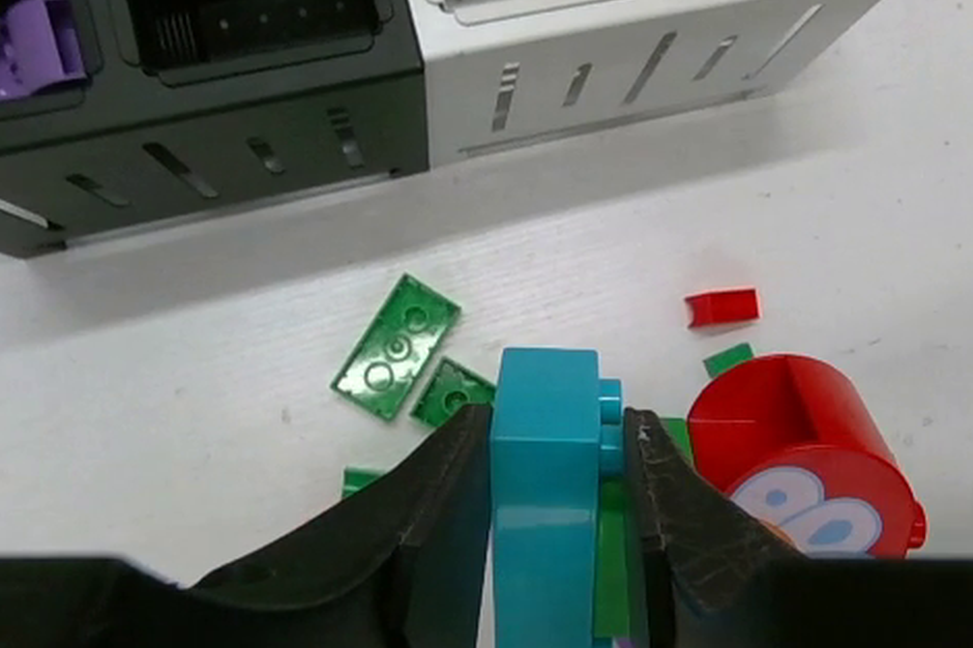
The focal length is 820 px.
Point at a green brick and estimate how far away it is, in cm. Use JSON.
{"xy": [384, 367], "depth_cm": 38.2}
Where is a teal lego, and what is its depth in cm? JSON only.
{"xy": [557, 415], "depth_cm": 14.3}
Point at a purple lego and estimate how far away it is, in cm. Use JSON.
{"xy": [15, 56], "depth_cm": 29.7}
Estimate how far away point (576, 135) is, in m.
0.412
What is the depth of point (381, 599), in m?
0.072
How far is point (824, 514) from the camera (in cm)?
14.4
